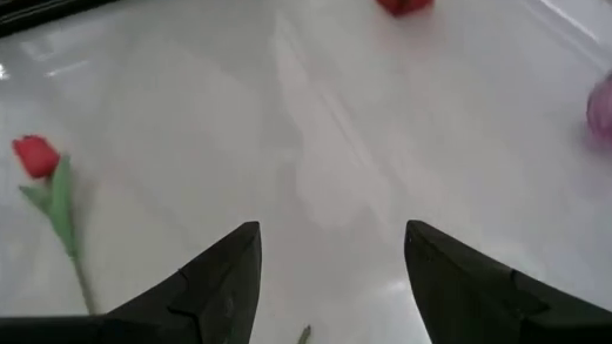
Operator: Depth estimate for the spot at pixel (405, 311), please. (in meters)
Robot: 0.263 m
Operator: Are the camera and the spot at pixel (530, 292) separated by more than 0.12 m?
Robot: no
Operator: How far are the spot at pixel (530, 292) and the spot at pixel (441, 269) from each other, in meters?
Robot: 0.021 m
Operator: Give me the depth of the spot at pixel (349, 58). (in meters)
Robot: 0.410 m
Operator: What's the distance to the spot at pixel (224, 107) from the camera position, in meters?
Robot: 0.393 m
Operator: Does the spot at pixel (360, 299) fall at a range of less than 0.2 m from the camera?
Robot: no
